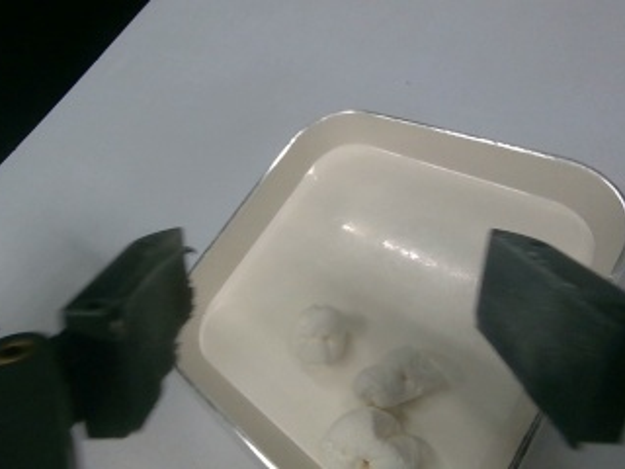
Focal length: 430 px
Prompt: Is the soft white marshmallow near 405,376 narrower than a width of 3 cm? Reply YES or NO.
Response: YES

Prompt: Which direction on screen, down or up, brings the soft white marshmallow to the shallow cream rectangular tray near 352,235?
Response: up

